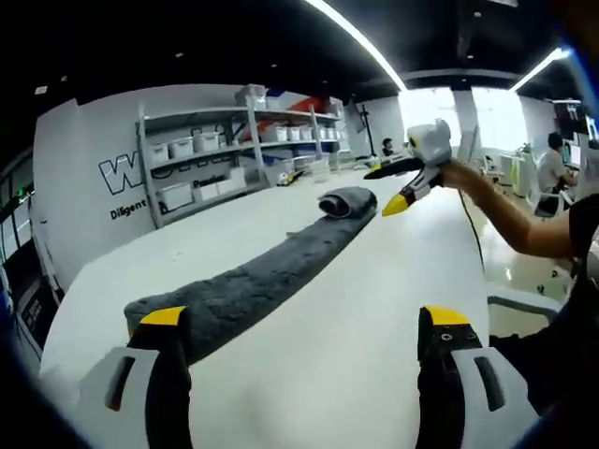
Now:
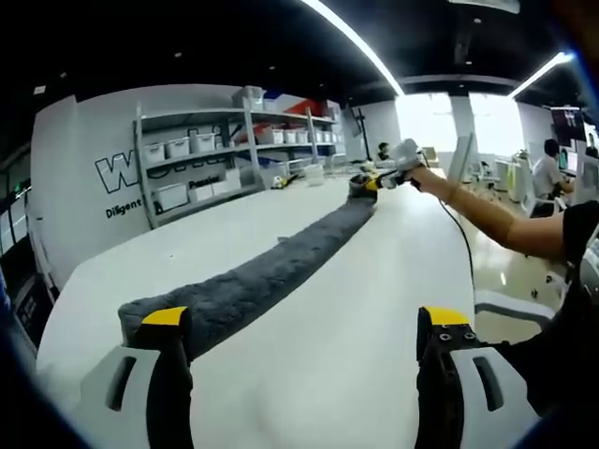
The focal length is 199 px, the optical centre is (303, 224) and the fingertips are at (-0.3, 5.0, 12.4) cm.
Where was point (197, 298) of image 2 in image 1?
[207, 295]
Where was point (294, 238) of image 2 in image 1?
[303, 232]
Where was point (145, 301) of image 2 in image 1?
[152, 299]
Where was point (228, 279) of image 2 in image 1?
[238, 274]
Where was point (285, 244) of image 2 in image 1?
[295, 238]
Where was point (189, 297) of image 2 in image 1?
[199, 294]
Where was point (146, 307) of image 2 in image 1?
[153, 305]
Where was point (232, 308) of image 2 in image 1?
[244, 303]
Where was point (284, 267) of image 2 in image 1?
[297, 261]
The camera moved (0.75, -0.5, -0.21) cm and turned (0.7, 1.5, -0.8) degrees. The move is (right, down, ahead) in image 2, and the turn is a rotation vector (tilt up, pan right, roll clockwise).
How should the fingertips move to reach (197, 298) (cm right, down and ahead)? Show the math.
Match in image 1: (207, 295)
Lens distortion: too large to triangulate
Depth ≈ 20.6 cm
Right of the camera ≈ -13.0 cm
Down from the camera ≈ 9.2 cm
Offset = (right, down, depth) - fingertips = (-13.0, 9.2, 20.6) - (-0.3, 5.0, 12.4) = (-12.7, 4.2, 8.2) cm
Would closing now pinch that exact spot? no
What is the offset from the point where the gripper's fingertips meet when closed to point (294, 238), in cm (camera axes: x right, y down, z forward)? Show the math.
Match in image 1: (303, 232)
Lens distortion: small
Corrected for the turn = (303, 232) rotated by (-0.7, -1.5, 0.8) degrees = (298, 234)
Shift in x = 298 - 294 = 4 px, too small to triangulate
Depth ≈ 37.4 cm
Right of the camera = (x - centre x) * depth / focal length = (294 - 303) * 37.4 / 199 = -1.7 cm
Down from the camera = (y - centre y) * depth / focal length = (238 - 224) * 37.4 / 199 = 2.6 cm
Offset = (right, down, depth) - fingertips = (-1.7, 2.6, 37.4) - (-0.3, 5.0, 12.4) = (-1.4, -2.4, 25.0) cm
Would closing now pinch that exact spot? no
